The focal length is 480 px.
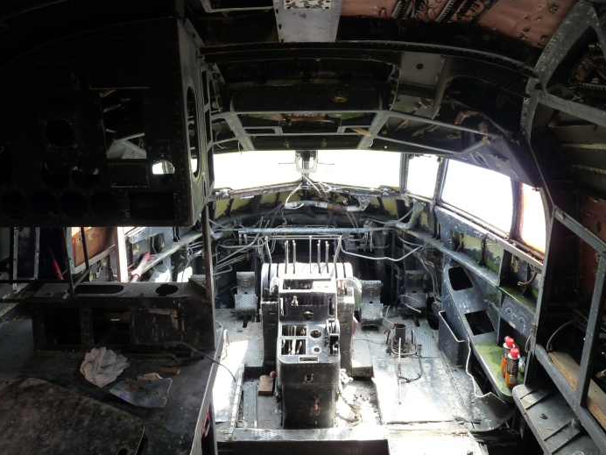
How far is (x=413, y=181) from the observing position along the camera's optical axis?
776cm

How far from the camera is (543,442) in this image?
4.12 metres

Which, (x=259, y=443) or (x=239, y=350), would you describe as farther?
(x=239, y=350)

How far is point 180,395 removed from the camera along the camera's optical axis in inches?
129

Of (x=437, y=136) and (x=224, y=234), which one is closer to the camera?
(x=437, y=136)

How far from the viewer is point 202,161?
3.14 meters

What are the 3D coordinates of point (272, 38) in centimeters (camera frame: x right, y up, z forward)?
(-19, 116, 292)

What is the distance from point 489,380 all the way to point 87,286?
4489 millimetres

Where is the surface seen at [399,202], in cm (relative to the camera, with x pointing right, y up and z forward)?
(172, 46, 858)

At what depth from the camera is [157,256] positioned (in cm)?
690

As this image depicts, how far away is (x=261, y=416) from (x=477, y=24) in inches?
185

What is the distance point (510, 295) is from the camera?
5401 millimetres

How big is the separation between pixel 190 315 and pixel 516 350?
3.49 meters

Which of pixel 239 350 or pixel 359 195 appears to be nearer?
pixel 239 350

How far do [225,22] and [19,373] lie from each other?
286 cm

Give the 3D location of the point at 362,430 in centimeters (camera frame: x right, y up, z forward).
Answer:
(62, -213, 508)

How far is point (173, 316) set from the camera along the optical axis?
146 inches

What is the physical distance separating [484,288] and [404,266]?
235 cm

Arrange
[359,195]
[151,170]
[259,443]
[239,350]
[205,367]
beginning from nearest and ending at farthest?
[151,170] → [205,367] → [259,443] → [239,350] → [359,195]

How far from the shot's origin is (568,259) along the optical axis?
14.8ft

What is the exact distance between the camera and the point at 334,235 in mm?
8226

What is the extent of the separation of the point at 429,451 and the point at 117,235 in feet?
13.6

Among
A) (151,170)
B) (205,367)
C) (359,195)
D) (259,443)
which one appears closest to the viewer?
(151,170)
